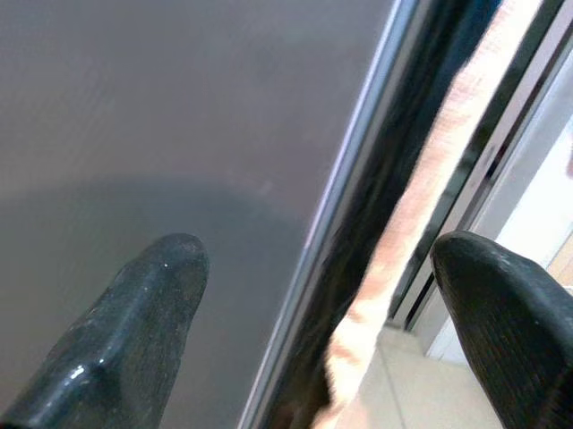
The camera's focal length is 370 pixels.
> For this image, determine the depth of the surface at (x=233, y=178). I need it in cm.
about 12.1 centimetres
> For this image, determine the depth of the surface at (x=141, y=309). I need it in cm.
about 6.4 centimetres
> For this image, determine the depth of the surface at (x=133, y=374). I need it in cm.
about 6.0 centimetres
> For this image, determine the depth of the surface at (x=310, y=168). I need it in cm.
about 12.1 centimetres
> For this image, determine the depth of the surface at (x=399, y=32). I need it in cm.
about 10.4 centimetres
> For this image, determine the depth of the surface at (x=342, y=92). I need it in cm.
about 11.0 centimetres
